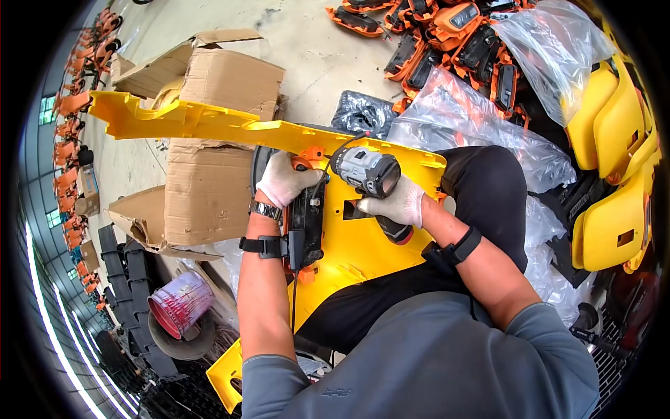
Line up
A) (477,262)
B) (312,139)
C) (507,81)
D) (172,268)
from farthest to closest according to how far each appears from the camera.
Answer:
1. (172,268)
2. (507,81)
3. (312,139)
4. (477,262)

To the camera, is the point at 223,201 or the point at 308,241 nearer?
the point at 308,241

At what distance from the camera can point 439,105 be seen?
1.877 feet

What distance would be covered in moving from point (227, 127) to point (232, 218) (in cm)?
38.8

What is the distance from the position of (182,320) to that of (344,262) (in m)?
0.974

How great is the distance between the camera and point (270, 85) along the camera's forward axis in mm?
451

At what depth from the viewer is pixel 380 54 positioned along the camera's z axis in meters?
0.641

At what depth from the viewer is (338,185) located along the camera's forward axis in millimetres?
469

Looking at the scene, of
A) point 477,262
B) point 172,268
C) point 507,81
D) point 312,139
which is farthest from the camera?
point 172,268

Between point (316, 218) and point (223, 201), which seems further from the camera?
point (223, 201)

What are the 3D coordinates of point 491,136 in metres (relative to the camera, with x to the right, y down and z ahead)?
(0.507, -0.258, 0.553)

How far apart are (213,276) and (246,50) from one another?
4.160ft

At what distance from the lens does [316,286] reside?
46.0 cm

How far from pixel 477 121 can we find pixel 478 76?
18.3cm

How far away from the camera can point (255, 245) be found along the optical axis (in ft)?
1.047

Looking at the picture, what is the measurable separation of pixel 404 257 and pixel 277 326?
0.372 meters

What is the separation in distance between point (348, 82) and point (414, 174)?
1.552ft

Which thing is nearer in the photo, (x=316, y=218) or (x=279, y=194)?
(x=279, y=194)

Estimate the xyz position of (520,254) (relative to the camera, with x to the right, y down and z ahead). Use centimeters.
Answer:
(33.5, 7.7, 28.9)

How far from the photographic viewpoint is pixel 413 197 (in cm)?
31.2

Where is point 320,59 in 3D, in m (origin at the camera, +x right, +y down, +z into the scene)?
(-0.081, -0.611, 0.691)

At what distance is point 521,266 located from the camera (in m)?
0.287

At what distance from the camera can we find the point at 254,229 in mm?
324
